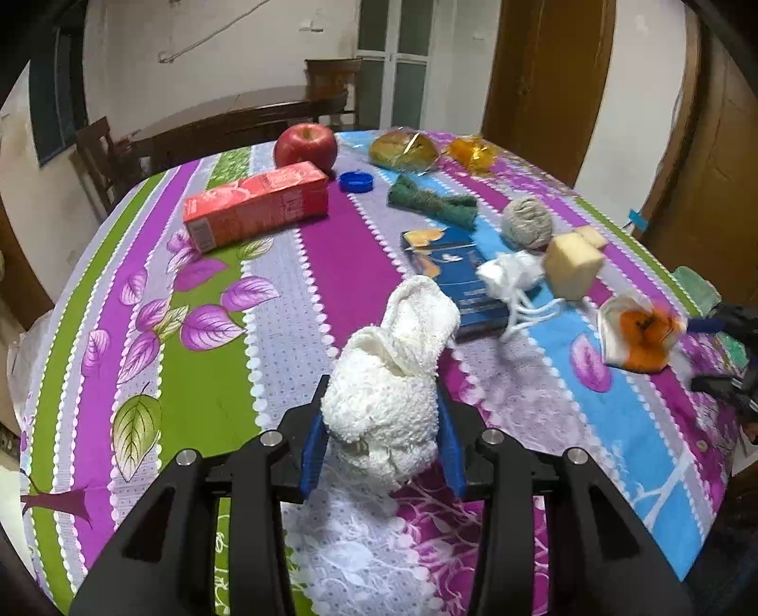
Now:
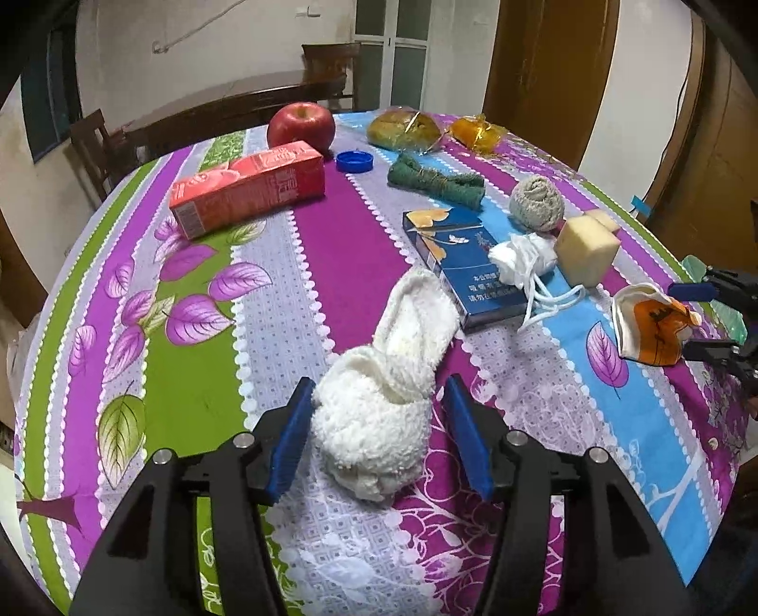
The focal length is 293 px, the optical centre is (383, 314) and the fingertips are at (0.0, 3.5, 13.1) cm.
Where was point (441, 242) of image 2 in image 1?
[436, 260]
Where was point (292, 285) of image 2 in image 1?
[299, 299]
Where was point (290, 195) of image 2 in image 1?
[296, 214]
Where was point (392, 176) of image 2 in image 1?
[391, 196]
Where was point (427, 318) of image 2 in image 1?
[425, 317]
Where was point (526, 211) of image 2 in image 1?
[516, 230]
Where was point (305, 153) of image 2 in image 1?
[311, 175]
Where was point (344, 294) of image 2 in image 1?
[347, 306]
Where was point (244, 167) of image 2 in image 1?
[253, 186]
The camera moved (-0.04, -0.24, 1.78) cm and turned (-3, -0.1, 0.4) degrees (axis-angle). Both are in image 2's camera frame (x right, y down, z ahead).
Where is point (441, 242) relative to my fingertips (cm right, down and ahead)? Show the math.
Same point in image 1: (436, 260)
Lens distortion: small
With the camera's turn undone = (436, 260) rotated by (3, 0.1, -0.4) degrees = (437, 244)
Shift in x = 437 - 441 = -4 px, too small to triangulate
Estimated depth ≈ 18.8 cm
Right of the camera ≈ 3.9 cm
Down from the camera ≈ -4.8 cm
Offset = (right, down, depth) - fingertips = (3.9, -4.8, 18.8) - (0.0, 3.5, 13.1) = (3.9, -8.3, 5.7) cm
Is that point where the fingertips would close? no
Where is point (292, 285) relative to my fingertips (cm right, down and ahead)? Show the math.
Same point in image 1: (299, 299)
Lens distortion: small
With the camera's turn undone = (299, 299) rotated by (3, 0.1, -0.4) degrees = (299, 284)
Shift in x = 299 - 292 = 7 px, too small to triangulate
Estimated depth ≈ 17.2 cm
Right of the camera ≈ -5.5 cm
Down from the camera ≈ -1.8 cm
Offset = (right, down, depth) - fingertips = (-5.5, -1.8, 17.2) - (0.0, 3.5, 13.1) = (-5.5, -5.3, 4.1) cm
Is that point where the fingertips would close? no
